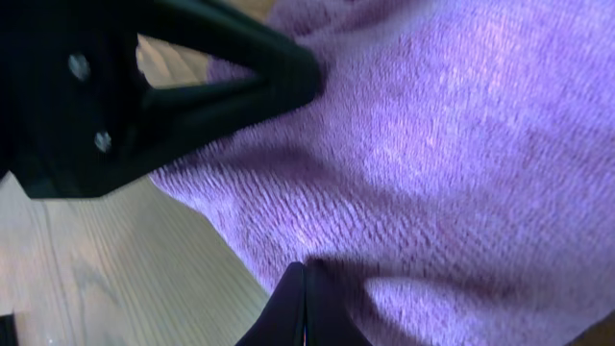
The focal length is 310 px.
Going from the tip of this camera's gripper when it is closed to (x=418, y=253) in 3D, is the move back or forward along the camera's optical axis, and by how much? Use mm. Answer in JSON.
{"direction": "back", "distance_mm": 17}

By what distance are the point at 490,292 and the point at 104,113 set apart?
105 millimetres

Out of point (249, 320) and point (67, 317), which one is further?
point (67, 317)

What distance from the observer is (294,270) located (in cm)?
8.4

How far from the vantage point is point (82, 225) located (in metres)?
0.319

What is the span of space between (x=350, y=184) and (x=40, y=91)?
79mm

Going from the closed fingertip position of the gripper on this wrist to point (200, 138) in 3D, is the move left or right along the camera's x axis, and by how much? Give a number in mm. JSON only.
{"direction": "left", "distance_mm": 32}

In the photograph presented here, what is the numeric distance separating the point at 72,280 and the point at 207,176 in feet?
1.009

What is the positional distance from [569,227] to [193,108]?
0.102 metres

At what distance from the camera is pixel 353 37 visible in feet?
0.344

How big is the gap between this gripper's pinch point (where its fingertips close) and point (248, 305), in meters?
0.086

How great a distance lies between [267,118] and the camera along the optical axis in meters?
0.100

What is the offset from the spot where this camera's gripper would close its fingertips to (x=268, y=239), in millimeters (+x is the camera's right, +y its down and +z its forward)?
(-11, -14, 2)

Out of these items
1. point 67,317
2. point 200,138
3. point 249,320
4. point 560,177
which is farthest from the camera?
point 67,317

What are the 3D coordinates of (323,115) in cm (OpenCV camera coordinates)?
(0.6, -1.8, 10.2)

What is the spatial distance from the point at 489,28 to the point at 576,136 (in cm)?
3.2

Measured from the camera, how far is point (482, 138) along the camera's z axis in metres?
0.075

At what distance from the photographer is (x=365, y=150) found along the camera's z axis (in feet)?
0.302

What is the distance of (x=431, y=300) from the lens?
2.99 inches

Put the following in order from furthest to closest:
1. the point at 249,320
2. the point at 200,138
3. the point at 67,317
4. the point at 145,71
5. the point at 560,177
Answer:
the point at 67,317 > the point at 145,71 > the point at 249,320 > the point at 200,138 > the point at 560,177

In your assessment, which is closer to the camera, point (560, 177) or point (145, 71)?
point (560, 177)

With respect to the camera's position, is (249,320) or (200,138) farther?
(249,320)

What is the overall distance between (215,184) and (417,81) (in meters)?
0.071

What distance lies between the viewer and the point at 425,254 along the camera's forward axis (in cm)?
7.7

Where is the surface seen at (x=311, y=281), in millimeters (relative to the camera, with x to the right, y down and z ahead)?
(2, 27, 77)

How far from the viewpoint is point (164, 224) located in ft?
0.743

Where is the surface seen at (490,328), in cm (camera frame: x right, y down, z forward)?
(4.4, 3.7, 7.2)
